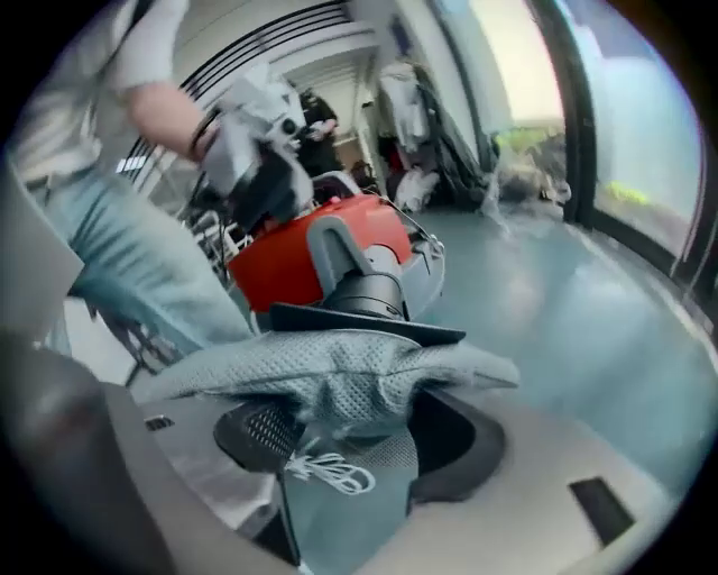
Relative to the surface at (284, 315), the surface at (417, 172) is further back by 121cm.
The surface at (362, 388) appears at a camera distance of 7cm.
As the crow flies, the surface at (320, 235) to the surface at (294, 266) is 4cm.
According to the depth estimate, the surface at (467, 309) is 47cm from the camera.
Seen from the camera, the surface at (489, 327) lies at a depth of 39cm.
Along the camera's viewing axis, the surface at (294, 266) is 13cm out.
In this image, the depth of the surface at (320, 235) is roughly 11cm.
